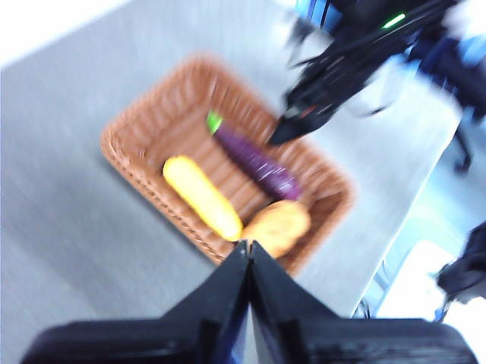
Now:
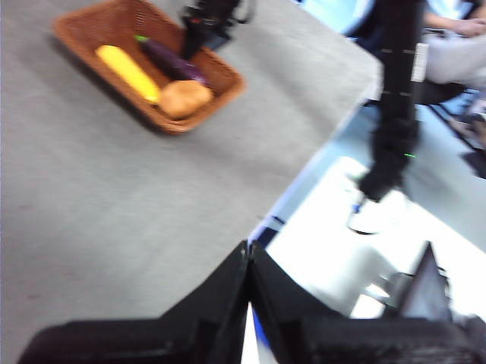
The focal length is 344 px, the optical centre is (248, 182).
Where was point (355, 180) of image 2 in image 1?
[435, 276]
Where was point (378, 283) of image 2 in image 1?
out of view
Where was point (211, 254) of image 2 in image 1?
out of view
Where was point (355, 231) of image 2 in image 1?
hidden
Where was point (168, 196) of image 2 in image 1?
hidden
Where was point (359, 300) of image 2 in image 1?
out of view
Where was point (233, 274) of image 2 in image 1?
on the gripper
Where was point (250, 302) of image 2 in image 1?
on the gripper
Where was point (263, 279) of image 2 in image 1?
on the gripper
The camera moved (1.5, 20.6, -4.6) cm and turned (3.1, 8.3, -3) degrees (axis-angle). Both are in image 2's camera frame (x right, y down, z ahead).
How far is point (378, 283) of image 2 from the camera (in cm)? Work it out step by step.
In image 1: out of view, so can't triangulate
Depth by eye ≈ 55.9 cm
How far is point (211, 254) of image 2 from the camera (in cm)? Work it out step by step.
In image 1: out of view, so can't triangulate
Depth by eye ≈ 49.3 cm
